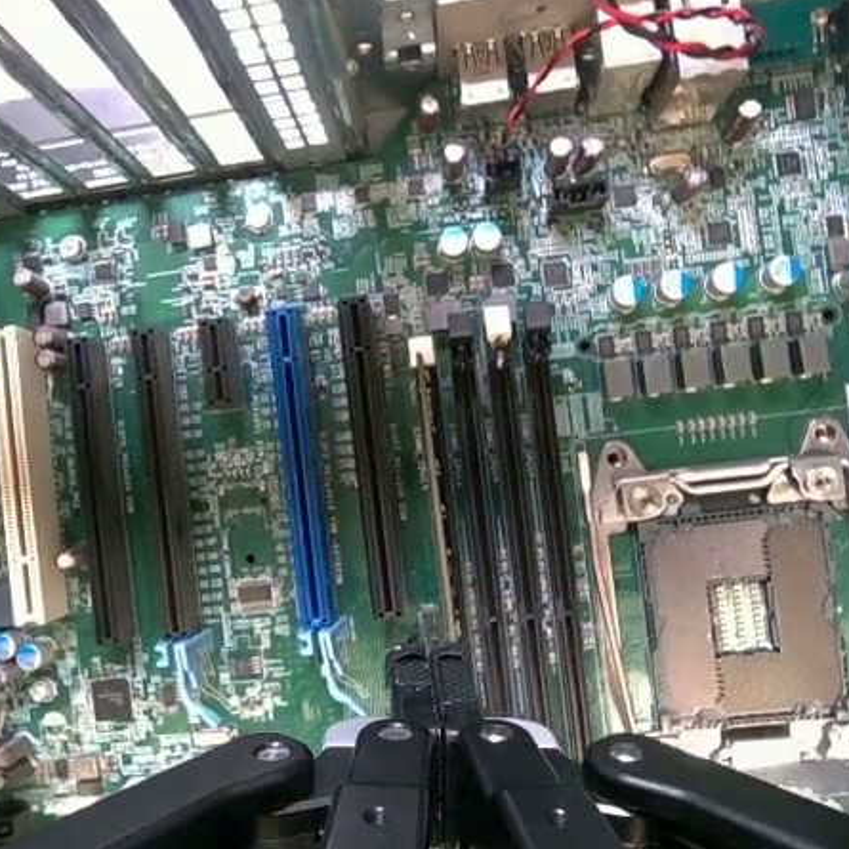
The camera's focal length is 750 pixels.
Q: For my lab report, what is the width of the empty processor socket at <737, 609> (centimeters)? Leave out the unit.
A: 5
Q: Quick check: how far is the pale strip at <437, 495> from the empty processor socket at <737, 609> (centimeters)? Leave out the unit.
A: 9
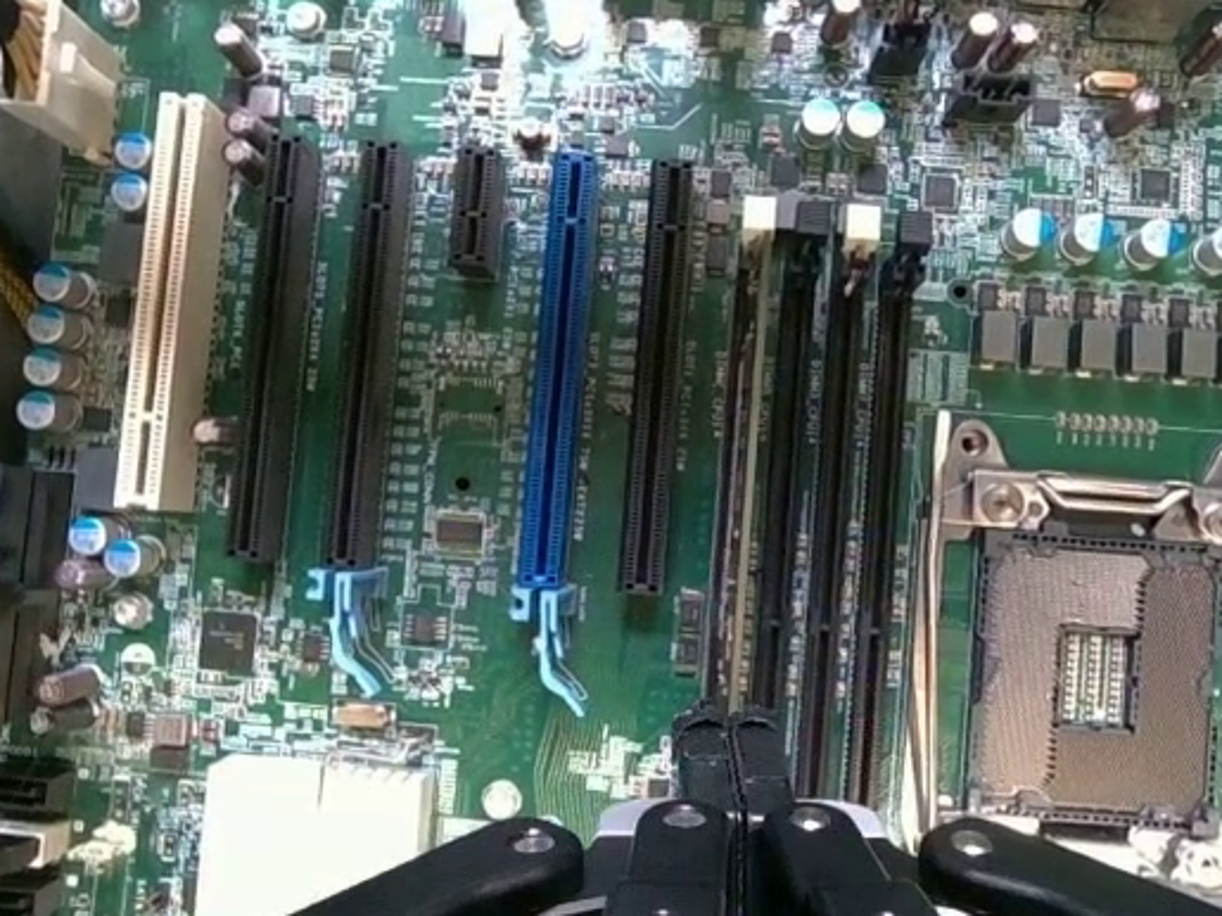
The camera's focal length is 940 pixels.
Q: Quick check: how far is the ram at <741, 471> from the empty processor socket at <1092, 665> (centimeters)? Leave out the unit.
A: 8
